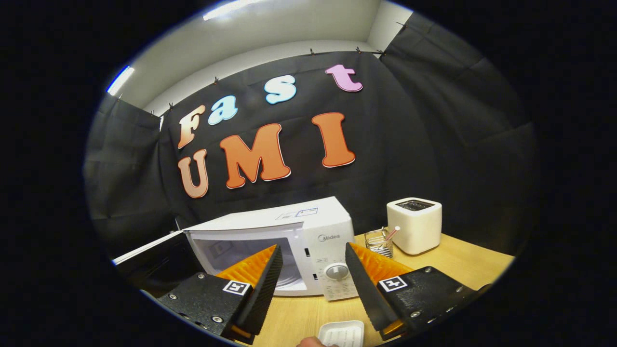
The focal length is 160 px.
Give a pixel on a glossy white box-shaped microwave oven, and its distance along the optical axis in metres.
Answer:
[308, 236], 0.223 metres

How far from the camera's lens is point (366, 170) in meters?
0.652

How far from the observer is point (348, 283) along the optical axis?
8.47 inches

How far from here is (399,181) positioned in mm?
636

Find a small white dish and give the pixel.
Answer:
(342, 333)

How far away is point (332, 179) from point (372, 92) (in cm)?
58.3

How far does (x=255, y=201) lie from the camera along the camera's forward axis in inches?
26.93

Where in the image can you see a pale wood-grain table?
(462,262)

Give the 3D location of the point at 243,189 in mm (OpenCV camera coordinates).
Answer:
(-320, 65, 689)

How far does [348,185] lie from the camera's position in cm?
65.8

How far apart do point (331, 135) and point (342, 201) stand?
1.109ft

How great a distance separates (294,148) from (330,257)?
0.554m

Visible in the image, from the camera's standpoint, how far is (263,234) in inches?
10.20

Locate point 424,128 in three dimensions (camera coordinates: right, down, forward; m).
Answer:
(0.630, -0.303, 0.627)

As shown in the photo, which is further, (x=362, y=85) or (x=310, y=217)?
(x=362, y=85)

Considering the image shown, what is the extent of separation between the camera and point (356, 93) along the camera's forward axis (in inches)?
26.25

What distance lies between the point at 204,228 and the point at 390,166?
2.439ft

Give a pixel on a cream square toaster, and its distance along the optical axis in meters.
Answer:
(414, 225), 0.315 meters

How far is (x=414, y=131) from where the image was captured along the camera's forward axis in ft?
2.068

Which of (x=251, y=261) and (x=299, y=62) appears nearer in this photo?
(x=251, y=261)

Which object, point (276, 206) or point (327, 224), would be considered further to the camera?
point (276, 206)
